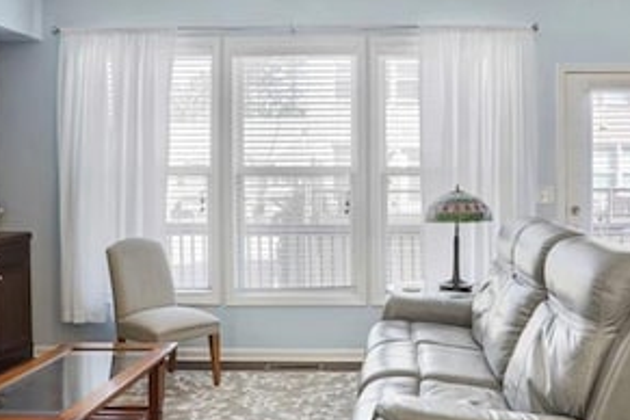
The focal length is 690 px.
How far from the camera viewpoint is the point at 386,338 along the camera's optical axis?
333cm

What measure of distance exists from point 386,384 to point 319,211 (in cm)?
227

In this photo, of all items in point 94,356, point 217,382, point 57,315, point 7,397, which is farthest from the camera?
point 57,315

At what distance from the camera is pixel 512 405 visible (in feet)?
8.01

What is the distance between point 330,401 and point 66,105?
267 cm

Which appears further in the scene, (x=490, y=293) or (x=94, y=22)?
(x=94, y=22)

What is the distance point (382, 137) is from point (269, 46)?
0.99m

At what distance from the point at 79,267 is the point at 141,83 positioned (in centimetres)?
130

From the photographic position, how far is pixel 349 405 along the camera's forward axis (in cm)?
386

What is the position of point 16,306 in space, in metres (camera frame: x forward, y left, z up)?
(4.89, 1.93, -0.62)

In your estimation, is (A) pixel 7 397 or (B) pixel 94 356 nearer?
(A) pixel 7 397

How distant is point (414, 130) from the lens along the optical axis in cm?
467

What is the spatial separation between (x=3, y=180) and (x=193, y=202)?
4.41 feet

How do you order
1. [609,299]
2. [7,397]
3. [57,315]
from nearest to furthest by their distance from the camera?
[609,299] < [7,397] < [57,315]

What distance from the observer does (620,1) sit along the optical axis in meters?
4.51

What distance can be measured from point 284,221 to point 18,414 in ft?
7.81

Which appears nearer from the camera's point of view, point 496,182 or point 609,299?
point 609,299

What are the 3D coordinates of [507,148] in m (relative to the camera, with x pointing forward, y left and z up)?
(4.49, -1.29, 0.41)

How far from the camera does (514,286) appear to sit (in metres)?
3.01

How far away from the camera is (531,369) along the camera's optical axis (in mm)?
2323

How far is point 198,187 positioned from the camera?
4913 mm

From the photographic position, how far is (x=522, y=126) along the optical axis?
14.7 ft

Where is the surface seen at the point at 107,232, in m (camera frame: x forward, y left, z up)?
(4.90, 1.37, -0.14)
